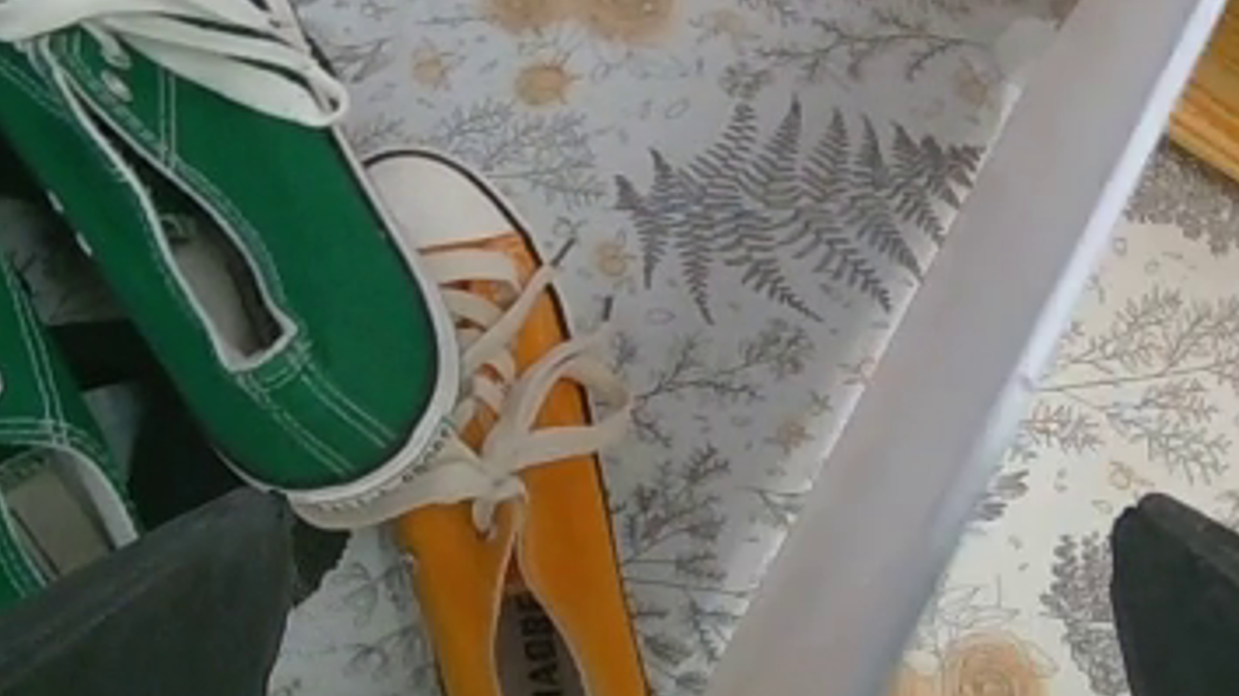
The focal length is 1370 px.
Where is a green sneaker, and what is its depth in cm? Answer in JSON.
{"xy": [103, 1], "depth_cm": 32.7}
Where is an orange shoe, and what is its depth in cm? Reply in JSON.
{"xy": [505, 519], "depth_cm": 41.5}
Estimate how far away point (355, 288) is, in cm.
32.6
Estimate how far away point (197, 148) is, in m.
0.34
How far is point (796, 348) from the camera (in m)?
0.53
